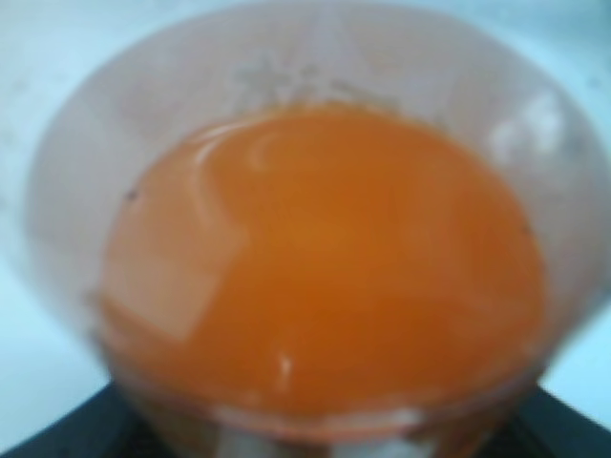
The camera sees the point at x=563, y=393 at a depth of 185 millimetres.
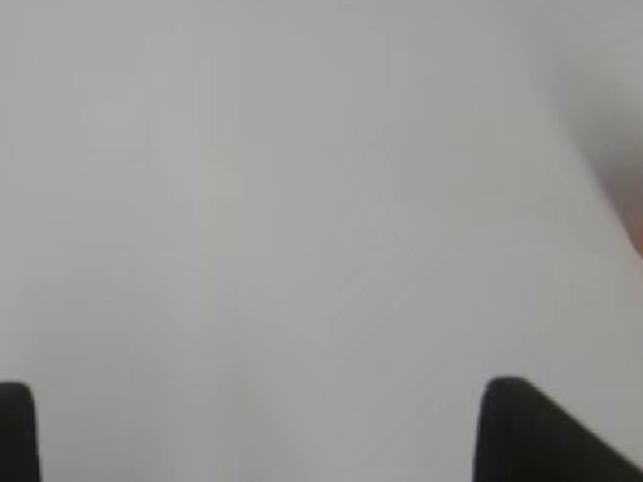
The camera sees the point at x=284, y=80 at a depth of 563 millimetres.
